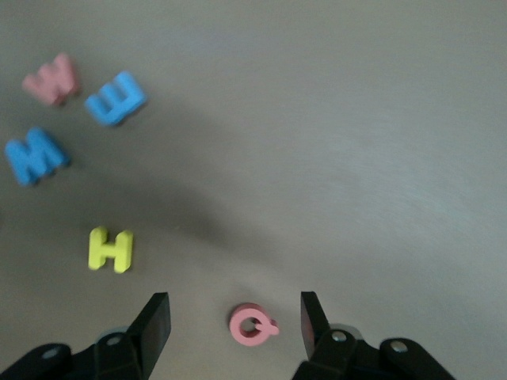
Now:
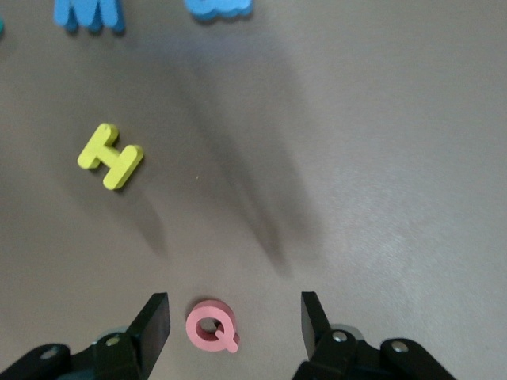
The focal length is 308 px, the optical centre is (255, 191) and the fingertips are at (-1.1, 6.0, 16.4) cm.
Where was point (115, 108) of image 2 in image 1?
[93, 215]
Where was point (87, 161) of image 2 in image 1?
[96, 262]
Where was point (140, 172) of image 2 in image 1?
[137, 247]
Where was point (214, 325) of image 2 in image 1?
[252, 323]
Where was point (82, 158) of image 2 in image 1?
[91, 262]
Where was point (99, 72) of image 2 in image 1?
[68, 198]
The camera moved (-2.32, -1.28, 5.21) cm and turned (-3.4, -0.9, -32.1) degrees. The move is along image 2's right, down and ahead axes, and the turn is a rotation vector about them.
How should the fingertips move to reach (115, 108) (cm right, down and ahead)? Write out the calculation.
Same point in image 1: (93, 215)
Lens distortion: small
With the camera's turn undone = (93, 215) rotated by (3.4, 0.9, 32.1) degrees = (115, 109)
Disparity in y = 109 − 108 = 1 px, too small to triangulate
Depth by eye ≈ 18.8 cm
Right of the camera = (x − centre x) × depth ÷ focal length = (115 − 255) × 18.8 ÷ 308 = -8.5 cm
Down from the camera = (y − centre y) × depth ÷ focal length = (108 − 191) × 18.8 ÷ 308 = -5.1 cm
Offset = (right, down, depth) − fingertips = (-8.5, -5.1, 18.8) − (-1.1, 6.0, 16.4) = (-7.4, -11.1, 2.4) cm
Would the fingertips close on that exact spot? no
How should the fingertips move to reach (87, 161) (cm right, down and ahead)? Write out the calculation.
Same point in image 1: (96, 262)
Lens distortion: small
With the camera's turn undone = (96, 262) rotated by (3.4, 0.9, 32.1) degrees = (94, 151)
Disparity in y = 151 − 161 = -10 px
Pixels from centre = 151 − 191 = -40 px
Depth = (focal length × move down − pixels from centre × move ahead) ÷ disparity = (308 × (-1.28) − (-40) × 5.21) ÷ (-10) = (-394.24 − (-208.4)) ÷ (-10) = -185.84 ÷ (-10) = 18.6 cm
Right of the camera = (x − centre x) × depth ÷ focal length = (87 − 255) × 18.6 ÷ 308 = -10.1 cm
Down from the camera = (y − centre y) × depth ÷ focal length = (161 − 191) × 18.6 ÷ 308 = -1.8 cm
Offset = (right, down, depth) − fingertips = (-10.1, -1.8, 18.6) − (-1.1, 6.0, 16.4) = (-9.0, -7.8, 2.2) cm
Would the fingertips close on that exact spot? no
